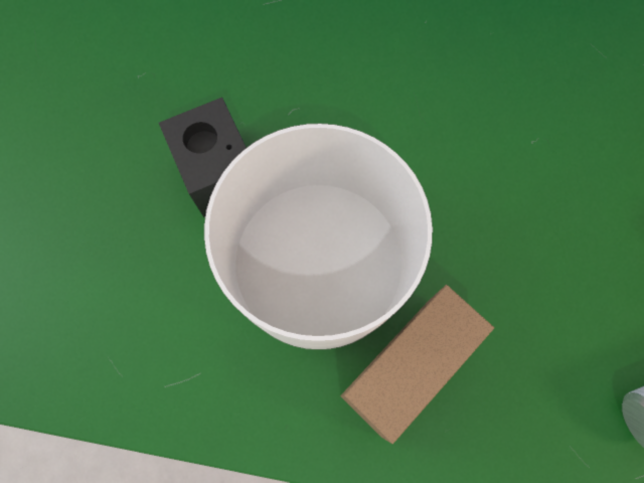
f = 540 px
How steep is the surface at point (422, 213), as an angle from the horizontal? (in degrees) 87
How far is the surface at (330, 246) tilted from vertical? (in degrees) 90
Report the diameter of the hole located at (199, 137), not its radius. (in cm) 3
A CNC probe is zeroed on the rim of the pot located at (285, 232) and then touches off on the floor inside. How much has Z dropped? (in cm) 10
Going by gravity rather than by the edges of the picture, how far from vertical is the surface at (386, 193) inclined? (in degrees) 2
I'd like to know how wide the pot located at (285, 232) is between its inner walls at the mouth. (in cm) 16
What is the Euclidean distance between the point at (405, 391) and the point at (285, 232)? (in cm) 18
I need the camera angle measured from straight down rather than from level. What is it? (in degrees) 16
